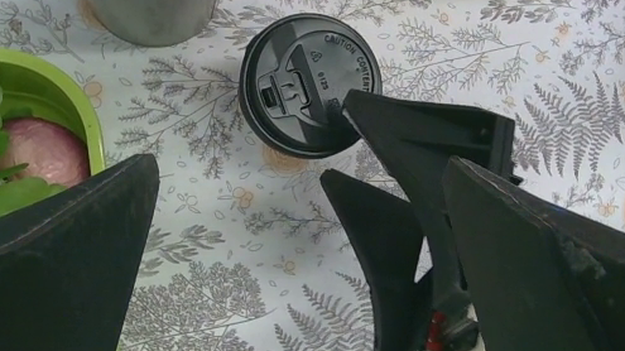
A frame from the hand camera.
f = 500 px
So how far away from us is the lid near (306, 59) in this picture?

29.6 cm.

